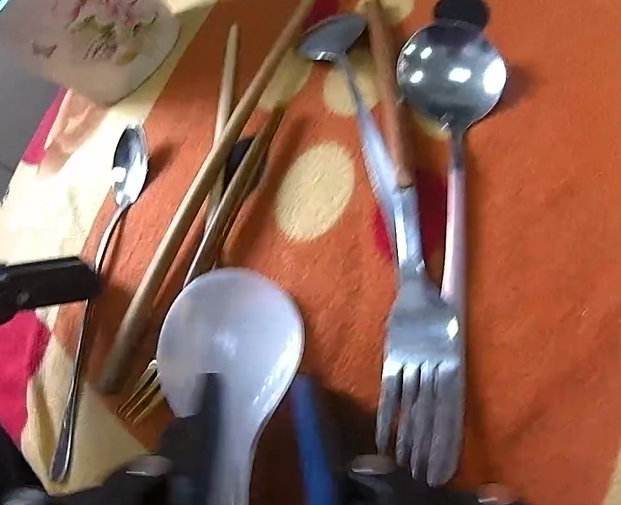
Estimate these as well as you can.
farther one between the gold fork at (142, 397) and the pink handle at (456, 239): the gold fork
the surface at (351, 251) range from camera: 14 centimetres
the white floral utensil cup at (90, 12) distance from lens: 18 centimetres
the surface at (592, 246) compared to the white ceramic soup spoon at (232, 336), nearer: the surface at (592, 246)
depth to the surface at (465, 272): 12 centimetres
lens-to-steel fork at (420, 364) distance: 11 centimetres
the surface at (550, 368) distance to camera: 10 centimetres
